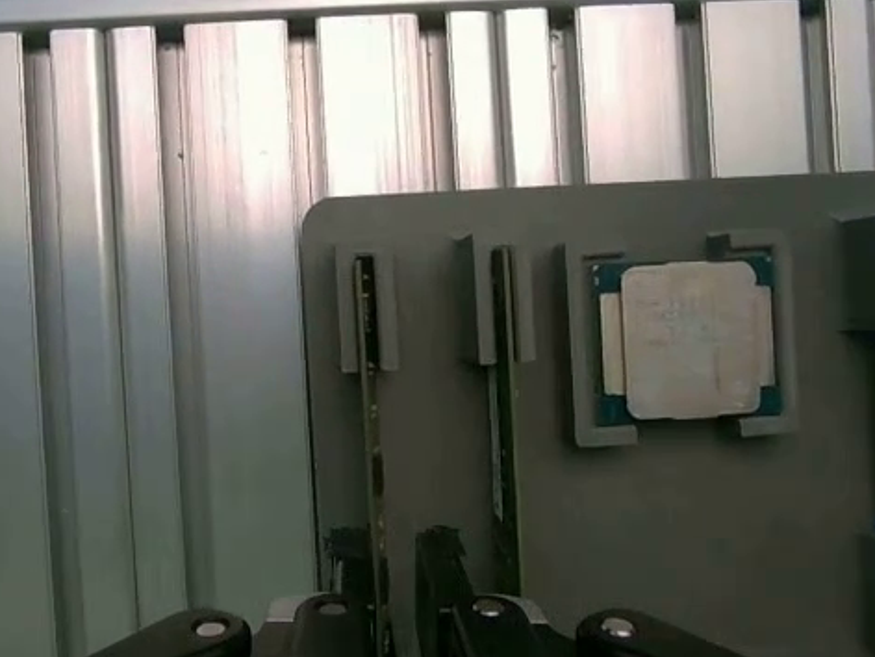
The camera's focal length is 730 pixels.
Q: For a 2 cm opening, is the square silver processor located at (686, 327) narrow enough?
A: Nope
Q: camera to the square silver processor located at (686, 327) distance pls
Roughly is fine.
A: About 20 cm
